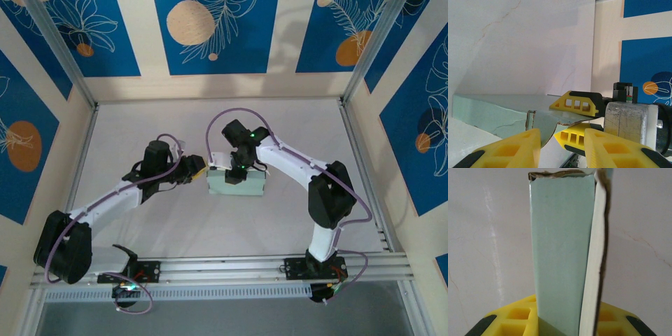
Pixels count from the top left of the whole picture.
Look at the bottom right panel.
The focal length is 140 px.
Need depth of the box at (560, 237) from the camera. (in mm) around 59 millimetres
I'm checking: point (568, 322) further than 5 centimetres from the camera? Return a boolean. true
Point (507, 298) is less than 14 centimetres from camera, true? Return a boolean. false
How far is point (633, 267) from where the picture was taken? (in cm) around 19.5 centimetres
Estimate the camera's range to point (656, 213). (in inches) around 7.4 inches
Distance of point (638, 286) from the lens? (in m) around 0.198 metres
